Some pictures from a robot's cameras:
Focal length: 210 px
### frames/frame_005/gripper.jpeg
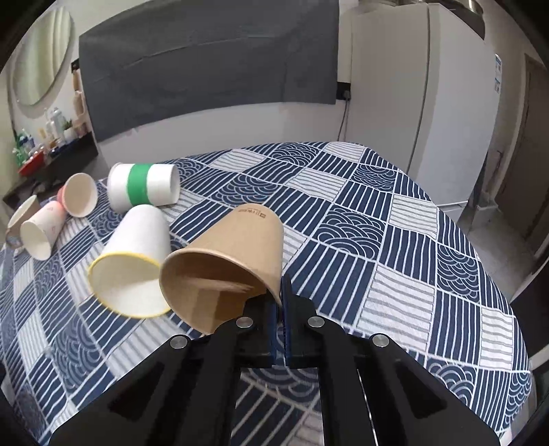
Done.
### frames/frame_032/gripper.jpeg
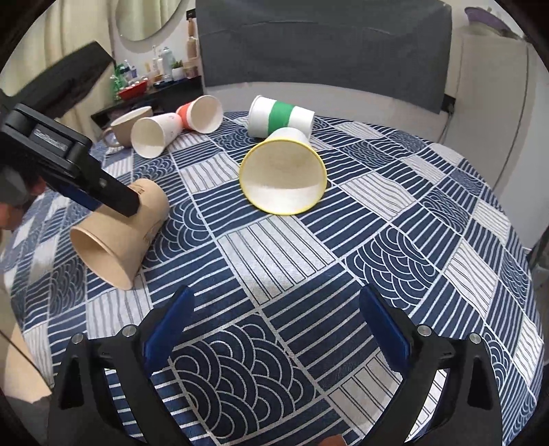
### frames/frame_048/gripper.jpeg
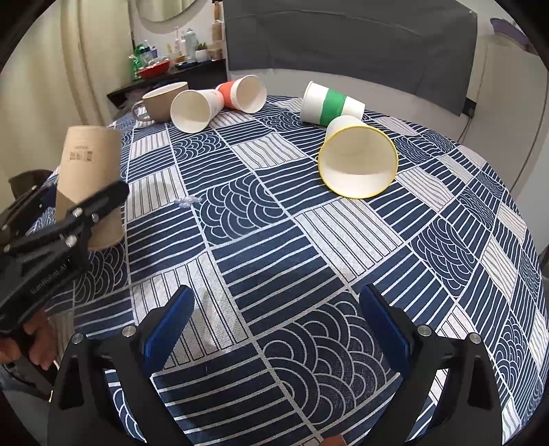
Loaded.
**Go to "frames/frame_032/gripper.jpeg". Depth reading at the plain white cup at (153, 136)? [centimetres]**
29.8 centimeters

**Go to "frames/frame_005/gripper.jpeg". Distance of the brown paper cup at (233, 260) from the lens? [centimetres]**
9.2 centimeters

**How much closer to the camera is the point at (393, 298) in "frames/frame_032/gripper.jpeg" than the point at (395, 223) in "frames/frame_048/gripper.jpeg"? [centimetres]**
3.8 centimeters

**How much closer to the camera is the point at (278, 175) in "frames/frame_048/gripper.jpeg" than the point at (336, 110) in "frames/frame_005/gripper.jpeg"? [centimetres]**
61.4 centimeters

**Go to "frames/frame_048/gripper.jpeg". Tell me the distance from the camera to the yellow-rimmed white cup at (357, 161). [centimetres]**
19.8 centimeters

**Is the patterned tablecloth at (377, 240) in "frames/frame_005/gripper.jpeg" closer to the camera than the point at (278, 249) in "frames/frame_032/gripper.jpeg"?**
no

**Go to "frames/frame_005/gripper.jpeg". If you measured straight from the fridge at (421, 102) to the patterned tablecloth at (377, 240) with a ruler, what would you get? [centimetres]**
52.8 centimeters

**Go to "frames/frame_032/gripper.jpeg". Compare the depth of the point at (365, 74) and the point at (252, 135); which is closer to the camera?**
the point at (252, 135)

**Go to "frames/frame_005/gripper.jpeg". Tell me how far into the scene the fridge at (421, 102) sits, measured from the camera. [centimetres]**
41.4 centimeters

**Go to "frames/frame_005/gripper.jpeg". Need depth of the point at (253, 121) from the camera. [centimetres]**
82.2 centimeters

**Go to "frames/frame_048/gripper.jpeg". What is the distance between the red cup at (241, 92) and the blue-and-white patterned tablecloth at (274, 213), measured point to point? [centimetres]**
27.0 centimeters

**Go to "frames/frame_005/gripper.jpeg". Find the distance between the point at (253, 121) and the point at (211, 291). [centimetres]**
85.0 centimeters

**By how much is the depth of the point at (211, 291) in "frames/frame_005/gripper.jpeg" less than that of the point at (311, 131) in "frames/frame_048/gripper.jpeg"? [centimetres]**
15.5 centimeters

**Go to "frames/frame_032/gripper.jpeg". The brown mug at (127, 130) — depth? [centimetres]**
32.0 centimeters

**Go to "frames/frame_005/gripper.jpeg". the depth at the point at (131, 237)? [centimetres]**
13.3 centimeters

